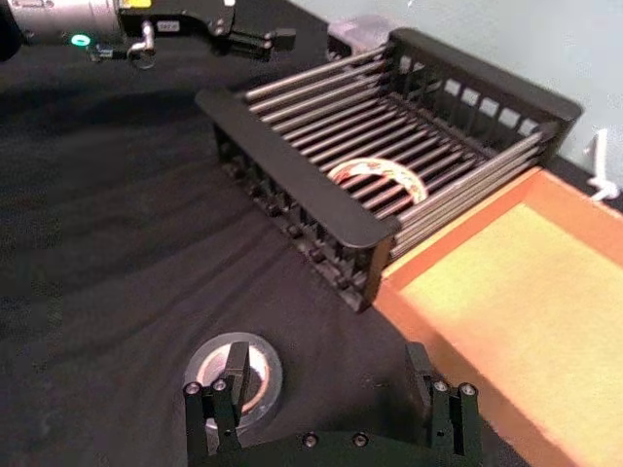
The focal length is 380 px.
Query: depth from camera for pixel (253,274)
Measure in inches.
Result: 12.2 inches, roughly.
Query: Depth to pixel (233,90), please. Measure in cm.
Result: Its depth is about 50.9 centimetres.
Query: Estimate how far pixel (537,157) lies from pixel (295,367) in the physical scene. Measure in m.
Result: About 0.278 metres, straight-line.
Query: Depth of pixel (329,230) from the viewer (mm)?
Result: About 227 millimetres from the camera.
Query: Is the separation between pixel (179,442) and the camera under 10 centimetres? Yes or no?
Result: no
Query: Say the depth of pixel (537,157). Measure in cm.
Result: Looks like 34.0 centimetres.
